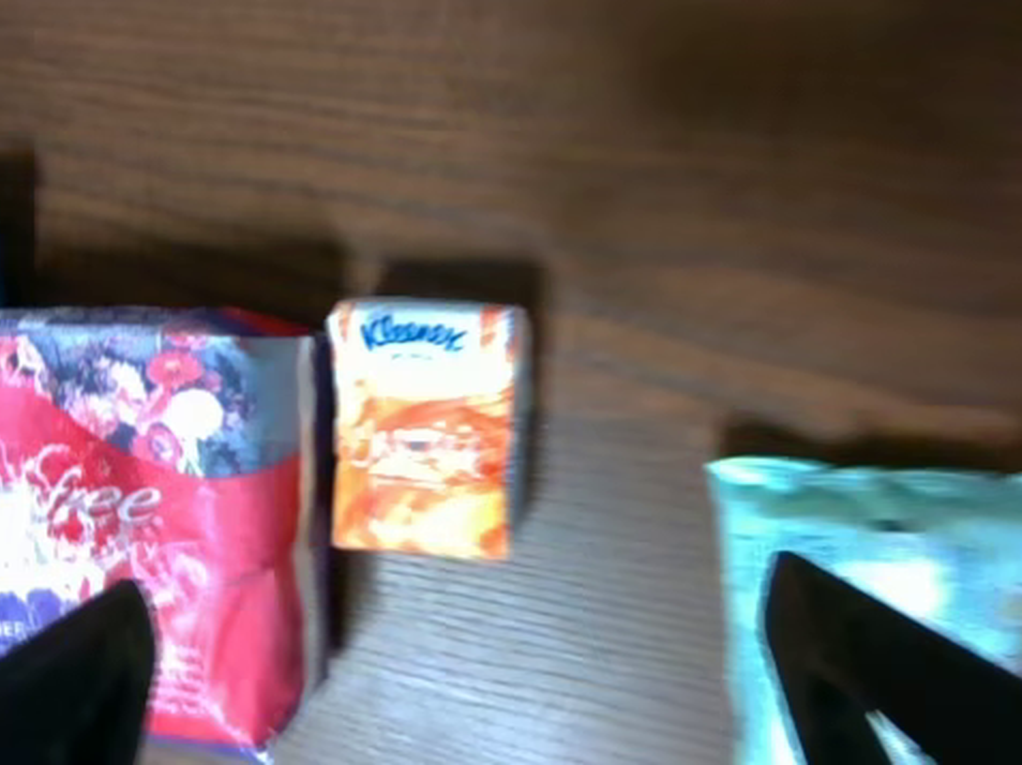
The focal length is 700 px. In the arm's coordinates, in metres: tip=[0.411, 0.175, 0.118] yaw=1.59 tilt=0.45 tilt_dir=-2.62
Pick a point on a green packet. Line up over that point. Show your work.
Green packet: at (963, 543)
Where the gripper would land: (532, 473)
Error right in the image ≈ 0.112 m
Error up in the image ≈ -0.010 m
Image right, in the arm's axes = (cos(yaw), sin(yaw)) = (cos(1.59), sin(1.59)) = (-0.019, 1.000)
Image up, in the arm's axes = (-sin(yaw), cos(yaw)) = (-1.000, -0.019)
Move = error right × image right + error up × image up = 0.112 × (-0.019, 1.000) + (-0.010) × (-1.000, -0.019) = (0.008, 0.112) m
New position = tip + move = (0.411, 0.175) + (0.008, 0.112) = (0.419, 0.287) m
Length of the move = √(0.008² + 0.112²) = 0.112 m
Lined up to begin with (within 0.02 m)? 0.112 ≥ 0.02, so no
